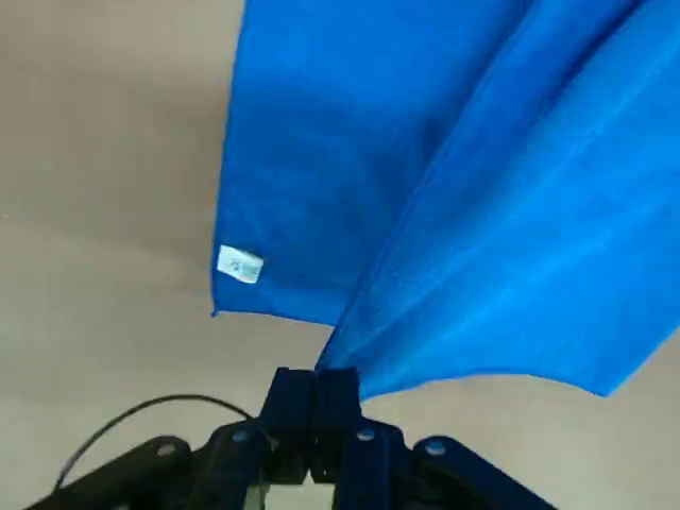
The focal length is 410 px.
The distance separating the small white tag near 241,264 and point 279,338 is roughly 8 cm.
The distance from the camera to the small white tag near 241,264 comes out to 32 cm.
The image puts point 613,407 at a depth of 40 cm.
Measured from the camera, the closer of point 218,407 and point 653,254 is point 653,254.
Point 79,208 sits 30 cm from the camera.
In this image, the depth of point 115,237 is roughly 31 cm.
